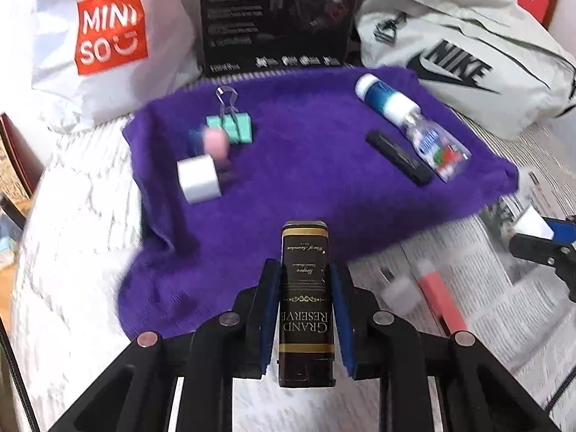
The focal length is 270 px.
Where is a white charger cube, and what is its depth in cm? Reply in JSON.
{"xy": [199, 179], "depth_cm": 19.6}
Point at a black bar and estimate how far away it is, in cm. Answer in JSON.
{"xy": [399, 157], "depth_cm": 25.0}
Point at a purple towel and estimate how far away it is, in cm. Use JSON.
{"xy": [309, 175], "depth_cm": 23.9}
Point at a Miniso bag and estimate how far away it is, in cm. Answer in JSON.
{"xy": [106, 25], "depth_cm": 16.9}
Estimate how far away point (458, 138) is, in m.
0.27
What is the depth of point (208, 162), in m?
0.20
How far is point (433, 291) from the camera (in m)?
0.17
